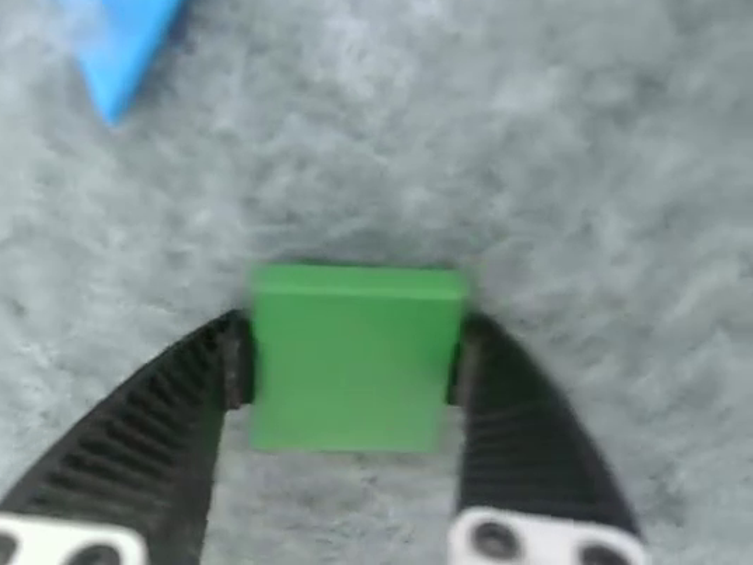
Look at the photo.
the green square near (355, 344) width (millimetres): 34
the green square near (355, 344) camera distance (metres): 0.11
